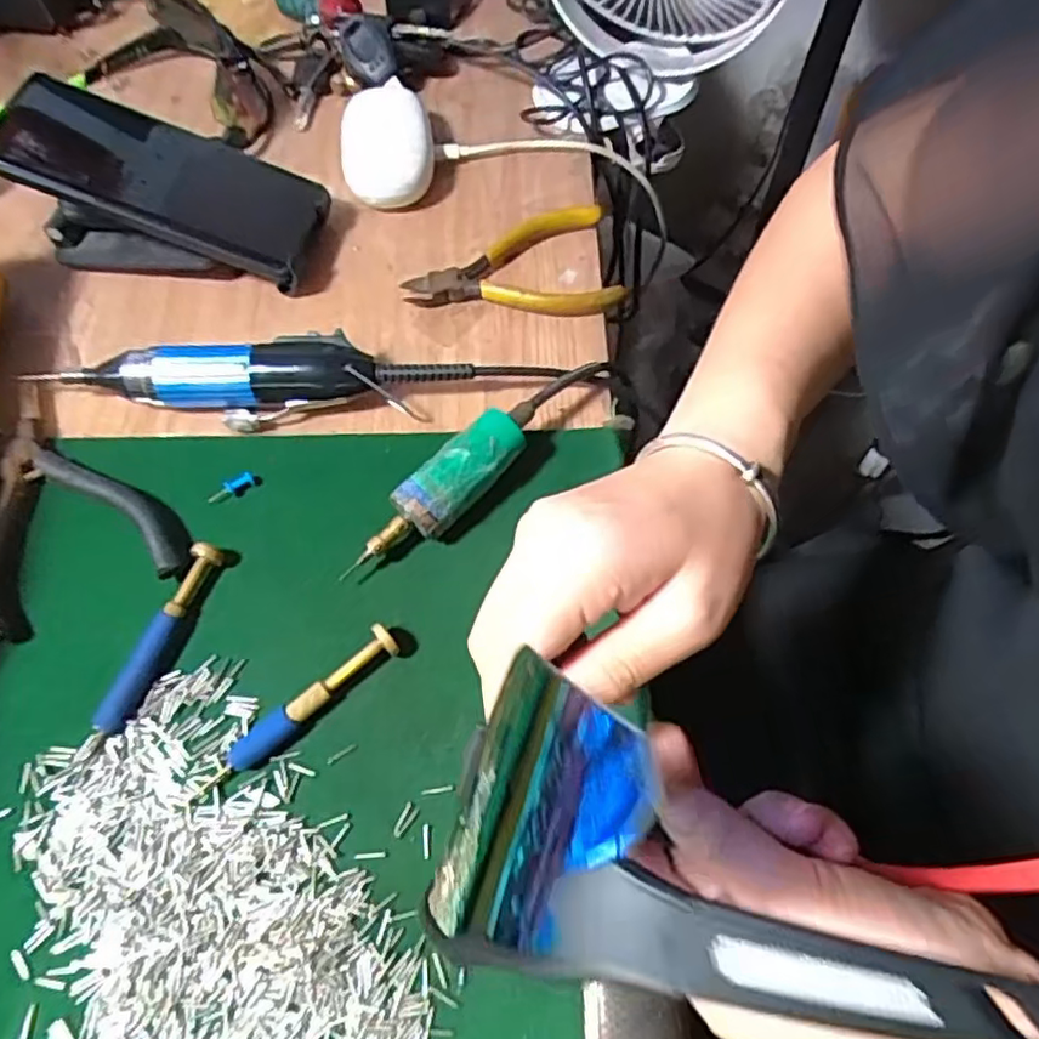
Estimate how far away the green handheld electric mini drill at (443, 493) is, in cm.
34.9
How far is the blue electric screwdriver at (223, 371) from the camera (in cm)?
38.7
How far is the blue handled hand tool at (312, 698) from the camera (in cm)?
30.9
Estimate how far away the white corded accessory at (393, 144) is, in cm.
48.0
